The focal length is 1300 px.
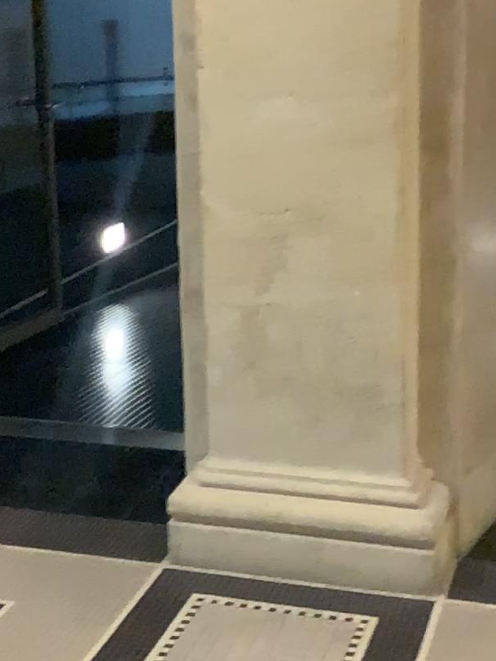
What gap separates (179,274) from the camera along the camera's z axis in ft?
11.6

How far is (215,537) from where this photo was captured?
351 cm

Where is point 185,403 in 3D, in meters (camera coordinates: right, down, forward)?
(-0.17, 0.20, 3.57)

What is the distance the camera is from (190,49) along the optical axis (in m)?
3.30

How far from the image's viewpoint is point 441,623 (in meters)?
3.19

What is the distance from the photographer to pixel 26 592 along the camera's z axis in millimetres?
3384

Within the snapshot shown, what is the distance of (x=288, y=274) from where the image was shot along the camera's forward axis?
11.1ft

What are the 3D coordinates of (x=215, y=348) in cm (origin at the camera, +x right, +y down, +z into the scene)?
(-9, 5, 348)

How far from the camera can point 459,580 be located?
3389 mm

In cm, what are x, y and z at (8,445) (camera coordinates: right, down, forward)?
(-81, 39, 442)

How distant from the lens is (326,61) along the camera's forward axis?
3193 millimetres

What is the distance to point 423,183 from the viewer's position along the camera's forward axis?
129 inches
